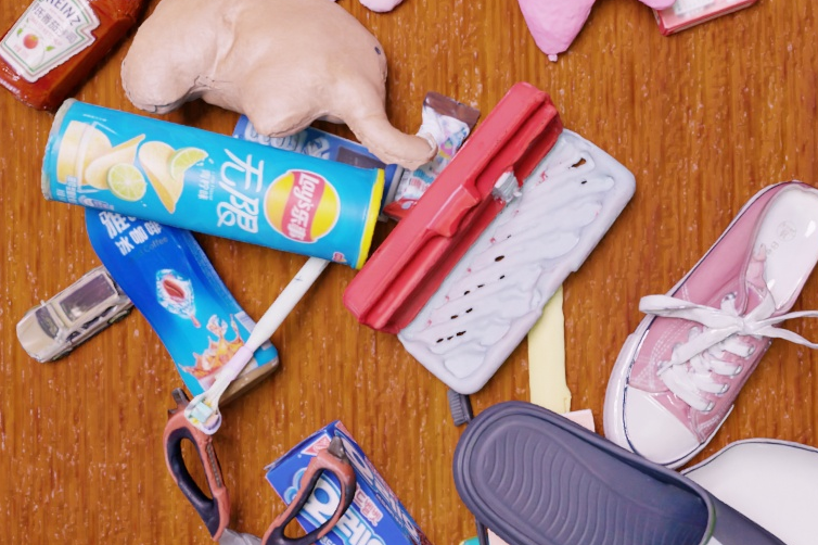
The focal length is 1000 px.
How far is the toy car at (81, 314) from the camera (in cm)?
72.4
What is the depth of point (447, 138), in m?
0.713
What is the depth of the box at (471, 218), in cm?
68.5
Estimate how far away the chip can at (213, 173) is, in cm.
66.7
